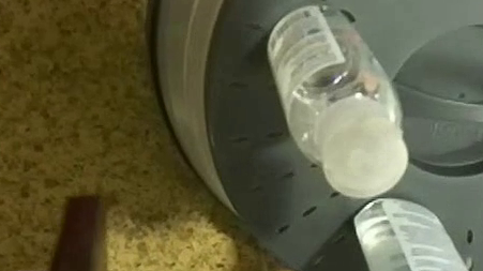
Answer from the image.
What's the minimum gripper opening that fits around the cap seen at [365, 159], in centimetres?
It measures about 2.3 centimetres.

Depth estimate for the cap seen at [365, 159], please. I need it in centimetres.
It's 22.0 centimetres away.

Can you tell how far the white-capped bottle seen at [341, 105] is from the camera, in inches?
The camera is 8.9 inches from the white-capped bottle seen at [341, 105].

